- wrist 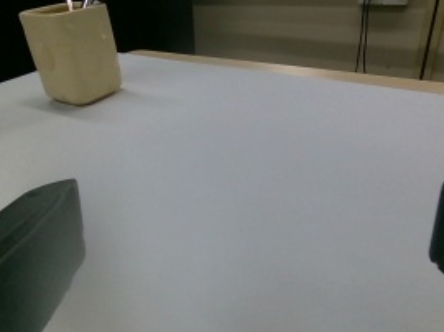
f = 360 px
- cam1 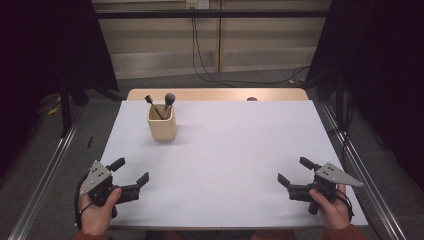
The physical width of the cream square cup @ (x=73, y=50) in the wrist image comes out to 10 centimetres.
